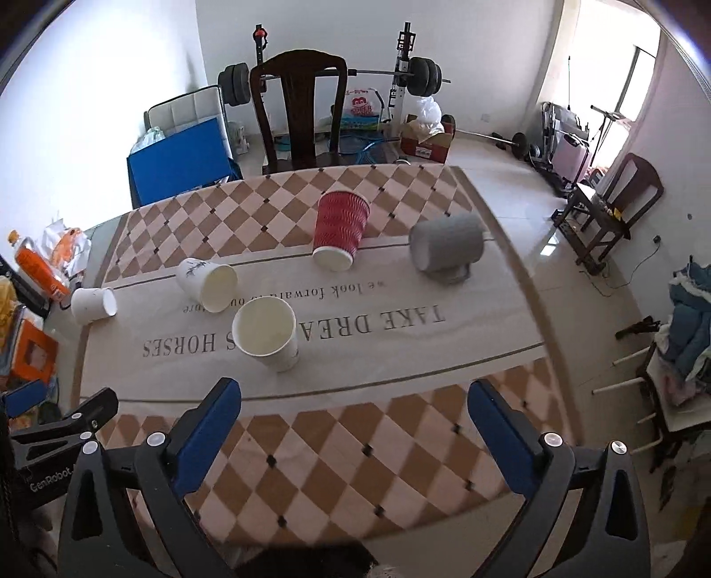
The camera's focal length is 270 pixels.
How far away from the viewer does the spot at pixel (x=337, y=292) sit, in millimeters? It's roughly 430mm from the lens.
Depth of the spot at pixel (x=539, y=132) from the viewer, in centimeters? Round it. Roughly 206cm from the viewpoint.
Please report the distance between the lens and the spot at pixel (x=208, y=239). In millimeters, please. It's 480mm away.
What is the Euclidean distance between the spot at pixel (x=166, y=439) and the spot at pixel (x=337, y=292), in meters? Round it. About 0.37m apart.
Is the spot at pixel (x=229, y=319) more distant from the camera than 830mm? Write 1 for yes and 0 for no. 0
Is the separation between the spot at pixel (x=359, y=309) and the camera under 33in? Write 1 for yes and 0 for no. 1
